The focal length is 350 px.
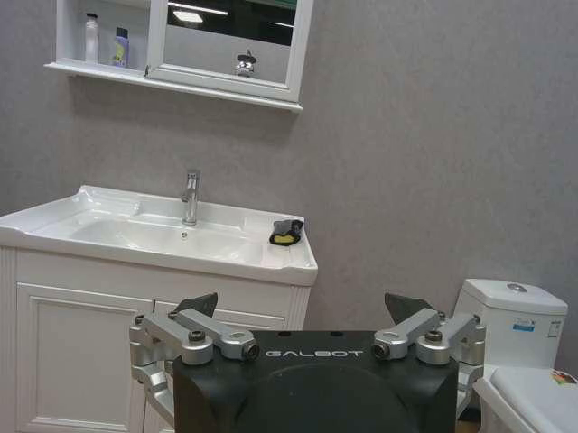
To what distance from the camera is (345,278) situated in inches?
49.41

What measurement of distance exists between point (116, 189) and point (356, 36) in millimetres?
918

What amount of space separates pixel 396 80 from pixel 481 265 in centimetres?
71.7

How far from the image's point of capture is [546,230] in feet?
3.965

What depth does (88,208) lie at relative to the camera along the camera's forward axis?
110.5 centimetres

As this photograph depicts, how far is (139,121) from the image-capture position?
1139 millimetres

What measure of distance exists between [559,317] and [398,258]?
533 mm

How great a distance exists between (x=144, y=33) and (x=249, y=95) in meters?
0.371

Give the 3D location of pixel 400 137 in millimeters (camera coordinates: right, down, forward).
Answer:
(385, -270, 1157)

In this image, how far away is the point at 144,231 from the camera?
1068 mm

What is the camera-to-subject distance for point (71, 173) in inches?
46.08

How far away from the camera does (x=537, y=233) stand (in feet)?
3.977

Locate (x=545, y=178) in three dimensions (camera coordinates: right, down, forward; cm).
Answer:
(87.6, -13.8, 116.6)

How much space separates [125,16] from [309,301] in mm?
1085

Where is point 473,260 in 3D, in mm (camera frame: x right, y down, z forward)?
(680, 147, 1252)

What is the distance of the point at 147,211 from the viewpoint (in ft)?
3.815

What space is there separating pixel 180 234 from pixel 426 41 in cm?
97.1

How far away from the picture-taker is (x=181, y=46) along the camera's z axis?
1.022m
